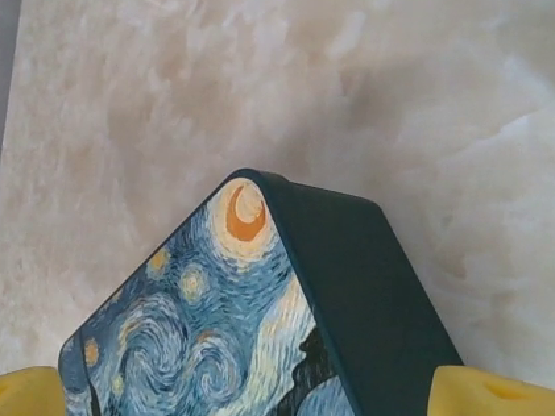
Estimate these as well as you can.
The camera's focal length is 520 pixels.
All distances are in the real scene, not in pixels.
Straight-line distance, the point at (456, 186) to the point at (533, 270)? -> 0.042 metres
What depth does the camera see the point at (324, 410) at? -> 0.147 metres
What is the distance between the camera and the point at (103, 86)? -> 0.430 metres
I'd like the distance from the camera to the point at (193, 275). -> 0.196 metres
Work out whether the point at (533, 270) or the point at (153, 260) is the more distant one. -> The point at (153, 260)
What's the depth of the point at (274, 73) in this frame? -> 0.286 metres
